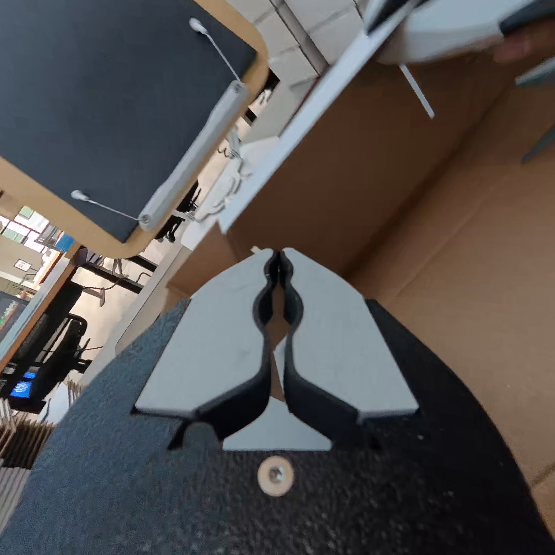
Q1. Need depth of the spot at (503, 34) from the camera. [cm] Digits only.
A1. 11.6

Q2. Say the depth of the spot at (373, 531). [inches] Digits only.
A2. 1.7

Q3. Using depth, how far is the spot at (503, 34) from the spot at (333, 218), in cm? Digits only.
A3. 11.3

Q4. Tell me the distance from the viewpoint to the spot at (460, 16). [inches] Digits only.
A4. 4.7

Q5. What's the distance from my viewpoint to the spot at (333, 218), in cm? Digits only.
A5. 19.8

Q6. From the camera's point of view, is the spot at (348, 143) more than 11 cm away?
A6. yes

